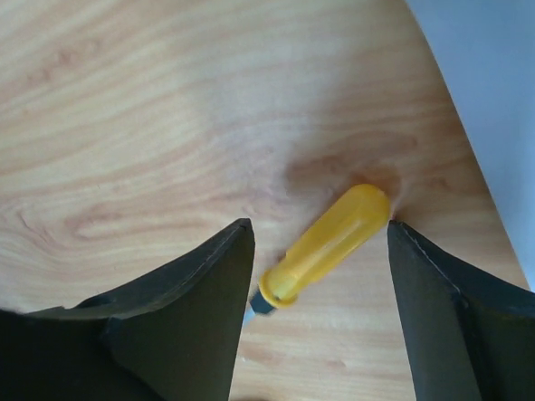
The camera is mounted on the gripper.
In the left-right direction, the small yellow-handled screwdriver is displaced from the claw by 0.8 cm right.
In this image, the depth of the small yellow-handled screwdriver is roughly 14.5 cm.
